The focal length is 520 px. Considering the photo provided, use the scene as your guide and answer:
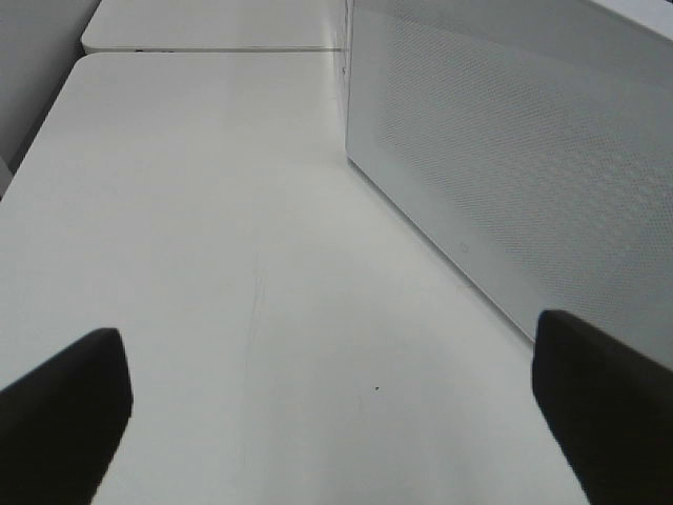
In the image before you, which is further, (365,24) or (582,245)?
(365,24)

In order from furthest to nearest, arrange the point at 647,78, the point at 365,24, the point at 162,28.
1. the point at 162,28
2. the point at 365,24
3. the point at 647,78

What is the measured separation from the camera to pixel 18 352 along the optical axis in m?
0.40

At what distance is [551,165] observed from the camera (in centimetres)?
31.4

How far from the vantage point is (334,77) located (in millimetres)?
653

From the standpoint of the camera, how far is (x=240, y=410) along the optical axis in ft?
1.22

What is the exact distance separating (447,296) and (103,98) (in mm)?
462

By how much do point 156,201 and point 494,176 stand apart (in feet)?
1.06

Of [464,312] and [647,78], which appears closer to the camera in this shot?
[647,78]

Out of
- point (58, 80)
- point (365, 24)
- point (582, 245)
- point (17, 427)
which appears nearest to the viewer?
point (17, 427)

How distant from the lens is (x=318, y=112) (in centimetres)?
60.5

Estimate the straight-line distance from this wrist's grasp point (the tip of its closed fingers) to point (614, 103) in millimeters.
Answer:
223

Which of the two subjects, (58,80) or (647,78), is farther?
(58,80)

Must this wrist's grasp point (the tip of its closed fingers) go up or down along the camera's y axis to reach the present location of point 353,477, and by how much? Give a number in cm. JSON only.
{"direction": "down", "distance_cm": 13.1}

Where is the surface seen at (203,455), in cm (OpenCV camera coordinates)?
(-8.8, 15.2, 35.3)

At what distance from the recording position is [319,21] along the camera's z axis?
0.74 metres

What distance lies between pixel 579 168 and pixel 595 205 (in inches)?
0.91

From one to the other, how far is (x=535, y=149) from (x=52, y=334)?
0.38m

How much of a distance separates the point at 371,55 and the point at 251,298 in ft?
0.74

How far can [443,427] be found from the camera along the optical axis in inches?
14.39

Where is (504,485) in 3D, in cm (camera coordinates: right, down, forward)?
(11.0, 16.6, 34.1)

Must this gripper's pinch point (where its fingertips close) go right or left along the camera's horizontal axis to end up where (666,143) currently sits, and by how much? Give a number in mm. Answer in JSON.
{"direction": "right", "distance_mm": 158}

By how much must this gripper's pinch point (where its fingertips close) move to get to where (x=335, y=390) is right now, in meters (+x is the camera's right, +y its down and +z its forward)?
(0.001, 0.087, 0.262)

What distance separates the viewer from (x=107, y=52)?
68.9cm

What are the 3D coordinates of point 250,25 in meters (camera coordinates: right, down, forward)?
(-0.118, -0.286, 0.733)

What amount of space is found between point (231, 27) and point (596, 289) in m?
0.60

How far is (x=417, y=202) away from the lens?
0.46 metres
